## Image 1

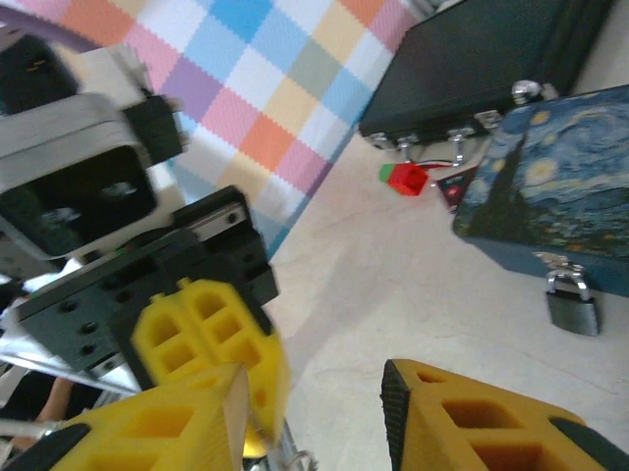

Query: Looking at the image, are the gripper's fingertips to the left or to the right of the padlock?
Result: left
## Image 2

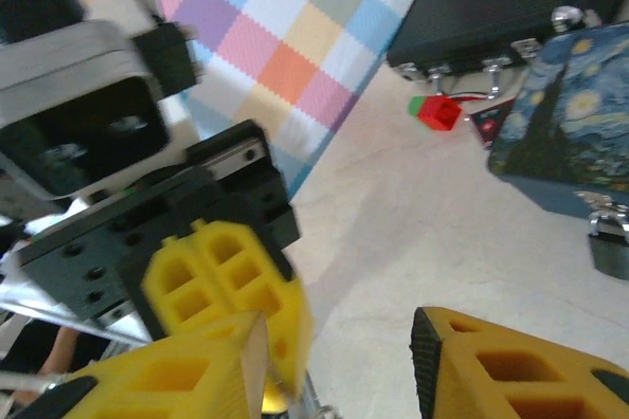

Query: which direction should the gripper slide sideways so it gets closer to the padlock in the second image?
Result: right
